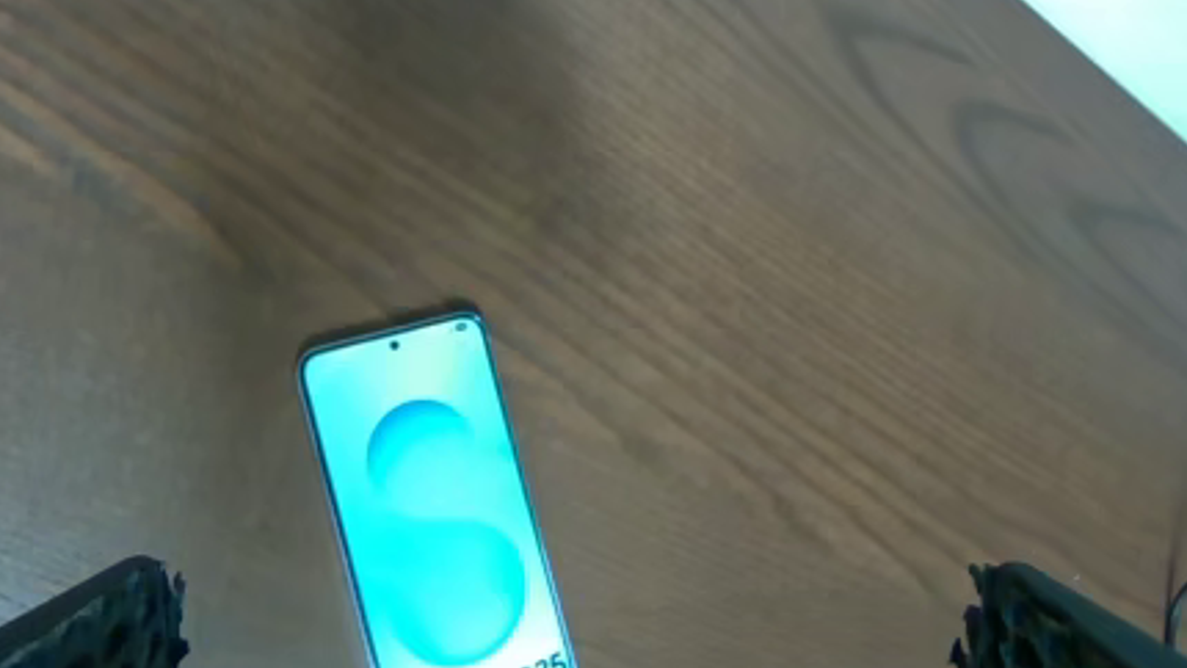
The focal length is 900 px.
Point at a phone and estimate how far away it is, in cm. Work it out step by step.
Location: (412, 437)
Opposite edges: (346, 559), (530, 512)
Size in the image = √((530 − 346)² + (559 − 512)²) = 190 px
Physical size ≈ 6.7 cm
Depth = focal length × physical size ÷ size in the image = 900 × 6.7 ÷ 190 = 31.7 cm
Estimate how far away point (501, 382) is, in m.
0.34
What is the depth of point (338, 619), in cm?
30.2
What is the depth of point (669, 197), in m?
0.39
